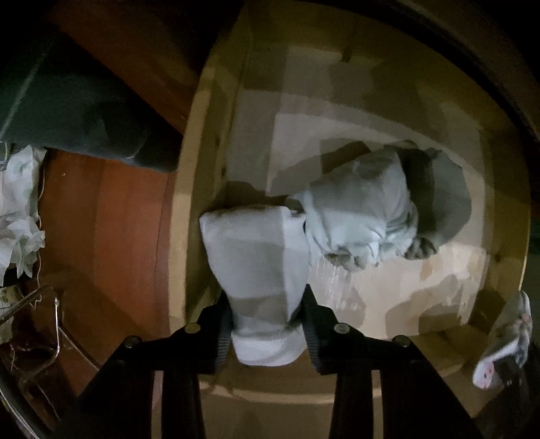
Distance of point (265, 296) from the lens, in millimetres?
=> The depth of point (265, 296) is 99 mm.
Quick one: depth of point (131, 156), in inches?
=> Point (131, 156) sits 5.7 in from the camera.
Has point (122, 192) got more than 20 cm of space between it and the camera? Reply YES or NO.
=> YES
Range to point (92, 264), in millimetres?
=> The z-distance from the camera to point (92, 264) is 440 mm.
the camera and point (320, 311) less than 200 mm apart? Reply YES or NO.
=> YES
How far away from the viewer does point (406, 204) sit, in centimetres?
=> Point (406, 204) lies at roughly 12.2 cm from the camera.
